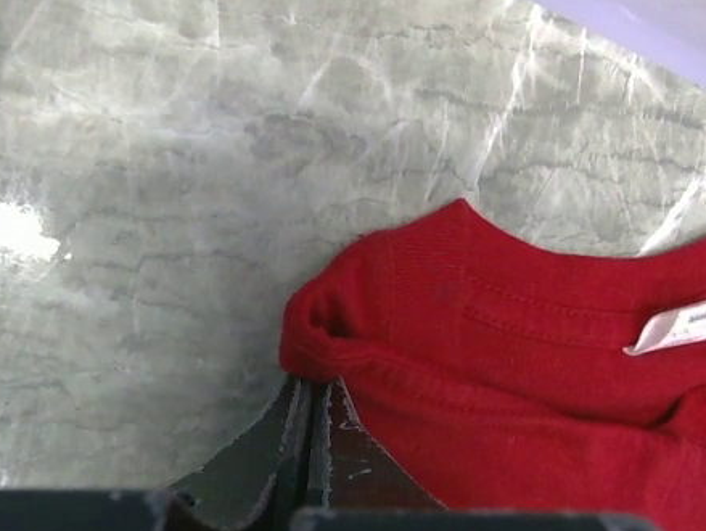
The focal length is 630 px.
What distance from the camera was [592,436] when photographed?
17.7 cm

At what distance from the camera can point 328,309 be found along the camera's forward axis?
150 millimetres

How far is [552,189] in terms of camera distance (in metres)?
0.174

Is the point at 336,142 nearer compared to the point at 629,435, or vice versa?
the point at 336,142

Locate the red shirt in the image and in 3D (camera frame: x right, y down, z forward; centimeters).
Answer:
(555,404), at (5.7, 3.9, 17.4)

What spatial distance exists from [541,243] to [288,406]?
92 millimetres

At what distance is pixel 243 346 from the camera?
0.147 metres

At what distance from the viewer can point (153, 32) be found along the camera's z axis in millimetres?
136

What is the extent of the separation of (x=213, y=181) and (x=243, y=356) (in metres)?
0.041

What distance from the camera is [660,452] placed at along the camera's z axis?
18.4cm

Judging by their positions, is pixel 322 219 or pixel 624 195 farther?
pixel 624 195

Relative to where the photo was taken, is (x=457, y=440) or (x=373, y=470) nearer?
(x=373, y=470)

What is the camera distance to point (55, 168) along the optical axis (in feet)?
0.431

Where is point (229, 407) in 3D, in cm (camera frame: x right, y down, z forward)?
(-2.9, 3.4, 14.7)

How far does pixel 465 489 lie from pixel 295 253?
0.080 m

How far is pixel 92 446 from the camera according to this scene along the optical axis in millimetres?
137

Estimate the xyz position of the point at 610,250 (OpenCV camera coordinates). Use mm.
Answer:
(74, -4, 183)

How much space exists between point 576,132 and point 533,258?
0.037m
